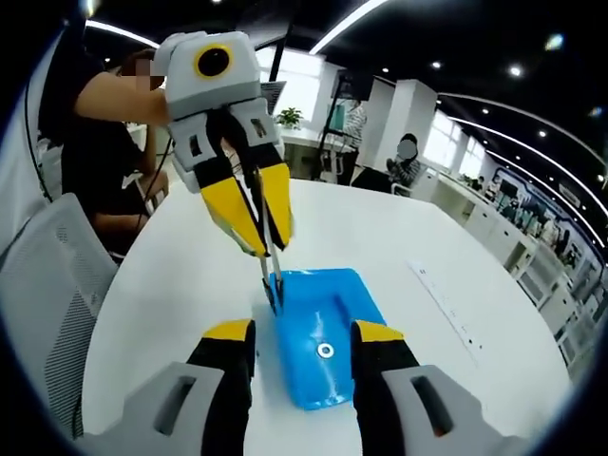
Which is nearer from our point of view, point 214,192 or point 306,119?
point 214,192

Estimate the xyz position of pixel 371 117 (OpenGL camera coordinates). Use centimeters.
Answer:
(153.5, 262.7, -388.1)

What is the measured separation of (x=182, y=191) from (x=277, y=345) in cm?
47.3

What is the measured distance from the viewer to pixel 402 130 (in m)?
3.326

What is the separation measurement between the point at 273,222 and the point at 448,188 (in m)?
3.349

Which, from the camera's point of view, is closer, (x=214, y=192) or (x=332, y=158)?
(x=214, y=192)

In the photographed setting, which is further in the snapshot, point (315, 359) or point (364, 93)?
point (364, 93)

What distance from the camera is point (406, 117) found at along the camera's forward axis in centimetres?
316.9

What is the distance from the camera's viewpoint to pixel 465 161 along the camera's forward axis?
448.8 cm

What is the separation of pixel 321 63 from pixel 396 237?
452.0 centimetres

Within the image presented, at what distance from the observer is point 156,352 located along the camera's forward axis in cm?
14.9

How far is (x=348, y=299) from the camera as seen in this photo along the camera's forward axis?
0.271 metres

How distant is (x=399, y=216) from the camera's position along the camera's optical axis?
64.9cm

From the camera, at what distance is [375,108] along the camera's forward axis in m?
3.789

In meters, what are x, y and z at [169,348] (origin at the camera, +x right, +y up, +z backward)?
(-0.155, -0.133, -0.162)

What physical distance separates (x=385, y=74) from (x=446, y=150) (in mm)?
2742

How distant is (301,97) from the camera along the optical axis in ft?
11.698
